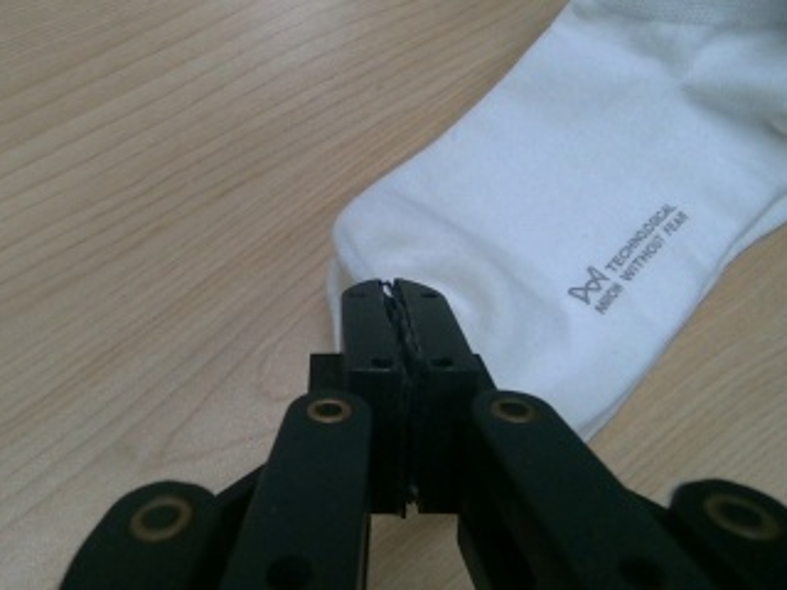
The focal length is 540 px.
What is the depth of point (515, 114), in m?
0.169
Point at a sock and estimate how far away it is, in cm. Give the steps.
Position in the image: (655, 141)
Endpoints: (495, 88), (704, 293)
Apparent size = √((704 - 495)² + (293 - 88)²) = 293 px
Real size ≈ 8.6 cm
Depth = focal length × real size / apparent size = 540 × 8.6 / 293 = 15.8 cm
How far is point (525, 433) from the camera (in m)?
0.067
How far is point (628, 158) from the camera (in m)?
0.161
